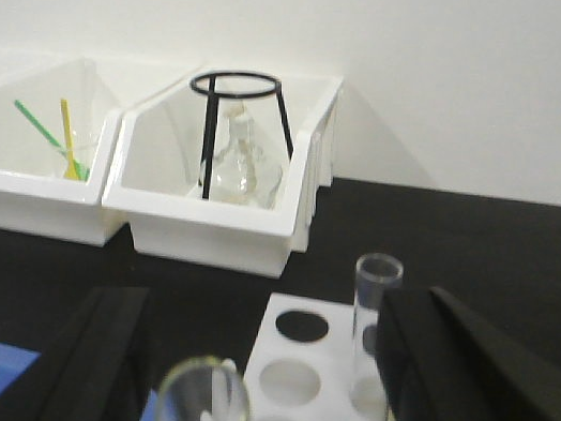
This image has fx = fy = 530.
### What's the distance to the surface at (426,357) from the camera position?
Approx. 0.088 meters.

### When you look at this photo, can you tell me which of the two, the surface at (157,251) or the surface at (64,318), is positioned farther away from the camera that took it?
The surface at (157,251).

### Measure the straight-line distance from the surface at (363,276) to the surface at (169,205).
Approx. 0.247 meters.

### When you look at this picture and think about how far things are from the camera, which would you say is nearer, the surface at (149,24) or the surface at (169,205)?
The surface at (169,205).

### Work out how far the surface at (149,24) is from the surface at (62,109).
Approx. 0.187 meters.

